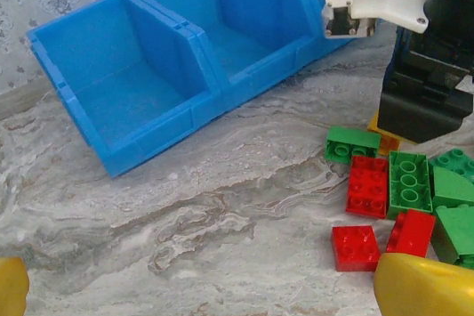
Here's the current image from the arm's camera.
To grab the green lego at (346, 143), should the operator jog the gripper to the left or right, as seen in the camera image? Answer: right
Is the red lego at (354, 242) neither right of the centre nor in the exact middle of the photo? Answer: no
If crop_x is updated from the green lego at (346, 143)'s center x to the green brick at (454, 159)'s center x, does the crop move toward the left or right? Answer: right
Hauling the red lego at (354, 242) over to the green brick at (454, 159), which side of the red lego at (354, 242) is the leading side, left or right? Answer: right
Plotting raw top-origin pixel (x, y) centers on a standard y-up chart, which point sits nearer the chart's bottom, the green brick at (454, 159) or the red lego at (354, 242)? Answer: the green brick
